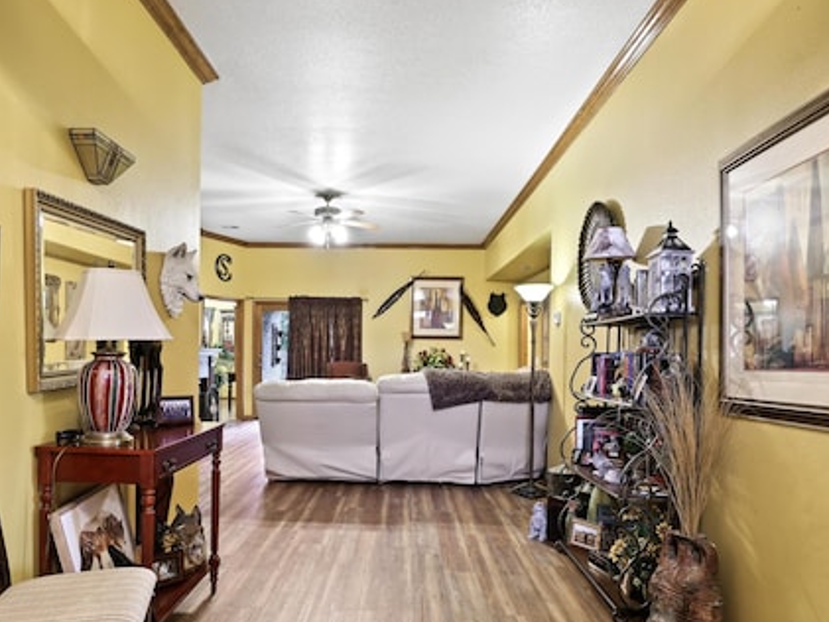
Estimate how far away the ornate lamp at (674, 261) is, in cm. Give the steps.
Edges: (671, 220), (661, 313)
True span ≈ 38.0 cm
Span in pixels = √((671 - 661)² + (313 - 220)²) = 94 px
Focal length ≈ 560 px
Depth = focal length × true span / span in pixels = 560 × 38.0 / 94 = 226.4 cm
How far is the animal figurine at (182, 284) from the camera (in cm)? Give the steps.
Edges: (173, 246), (180, 314)
True span ≈ 36.0 cm
Span in pixels = √((180 - 173)² + (314 - 246)²) = 68 px
Depth = focal length × true span / span in pixels = 560 × 36.0 / 68 = 296.5 cm
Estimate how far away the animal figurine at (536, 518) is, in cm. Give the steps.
Edges: (540, 499), (537, 542)
True span ≈ 27.1 cm
Span in pixels = √((540 - 537)² + (542 - 499)²) = 43 px
Depth = focal length × true span / span in pixels = 560 × 27.1 / 43 = 352.9 cm
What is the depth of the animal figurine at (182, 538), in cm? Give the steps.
Edges: (178, 504), (178, 571)
True span ≈ 30.1 cm
Span in pixels = 571 - 504 = 67 px
Depth = focal length × true span / span in pixels = 560 × 30.1 / 67 = 251.6 cm
